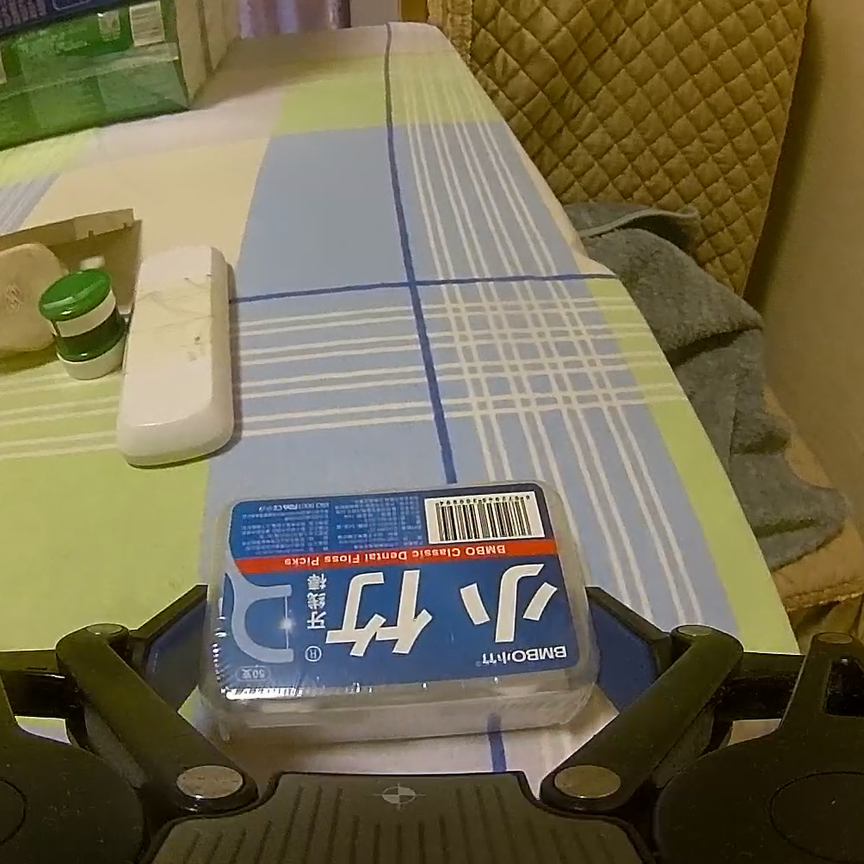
**Question:** Would the part of the quilted cover seen at (x=626, y=15) survive a crop that discards the left half of the image?
Options: no | yes
**Answer:** yes

**Question:** Which side of the image centre has room free of the quilted cover seen at (x=626, y=15), right or left?
Options: right | left
**Answer:** left

**Question:** Which side edge of the image, right or left, would the grey cloth seen at (x=707, y=330) reach first if pushed sideways along the shortest route out?
Options: right | left
**Answer:** right

